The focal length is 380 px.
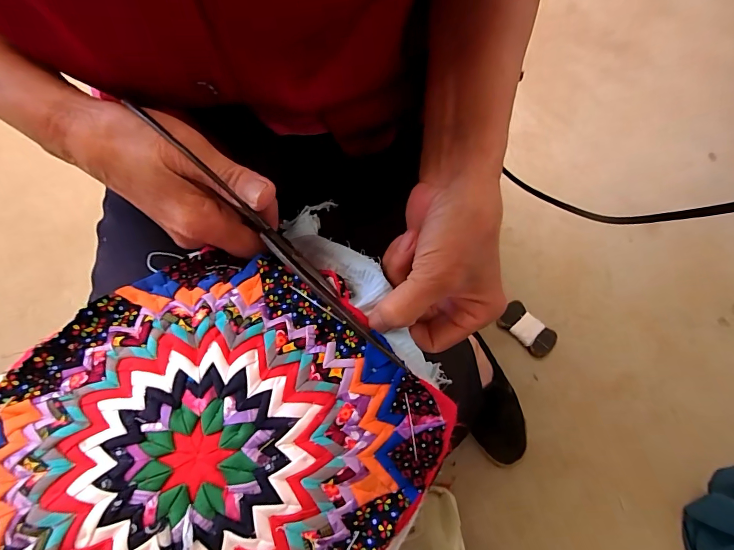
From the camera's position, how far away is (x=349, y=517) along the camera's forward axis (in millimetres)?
215

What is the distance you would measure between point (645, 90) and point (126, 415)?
1124mm

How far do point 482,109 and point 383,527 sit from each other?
252 mm

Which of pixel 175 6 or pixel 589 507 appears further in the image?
pixel 589 507

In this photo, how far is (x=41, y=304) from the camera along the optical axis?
0.77m

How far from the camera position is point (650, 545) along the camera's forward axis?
50.6cm

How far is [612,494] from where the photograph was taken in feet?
1.77

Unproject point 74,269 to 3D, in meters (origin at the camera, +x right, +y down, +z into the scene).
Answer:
(-0.575, -0.009, 0.790)

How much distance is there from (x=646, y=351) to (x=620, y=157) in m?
0.40

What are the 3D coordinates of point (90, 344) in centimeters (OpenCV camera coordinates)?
(-16.4, 4.2, 23.7)

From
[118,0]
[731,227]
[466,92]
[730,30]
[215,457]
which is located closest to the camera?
[118,0]

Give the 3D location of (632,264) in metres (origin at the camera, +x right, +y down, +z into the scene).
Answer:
(0.490, -0.019, 0.678)

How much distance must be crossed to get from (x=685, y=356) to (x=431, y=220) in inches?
25.31

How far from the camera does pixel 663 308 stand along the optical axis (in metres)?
0.64

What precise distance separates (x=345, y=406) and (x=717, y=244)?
812mm

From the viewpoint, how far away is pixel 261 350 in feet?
0.77

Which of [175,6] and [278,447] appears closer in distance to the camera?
[175,6]

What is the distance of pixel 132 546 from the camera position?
0.644 ft

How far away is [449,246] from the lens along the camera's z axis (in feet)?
0.71

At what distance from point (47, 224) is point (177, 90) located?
2.648 ft

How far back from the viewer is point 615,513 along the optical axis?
532mm

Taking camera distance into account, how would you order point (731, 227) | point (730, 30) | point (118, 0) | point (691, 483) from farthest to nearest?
point (730, 30) → point (731, 227) → point (691, 483) → point (118, 0)
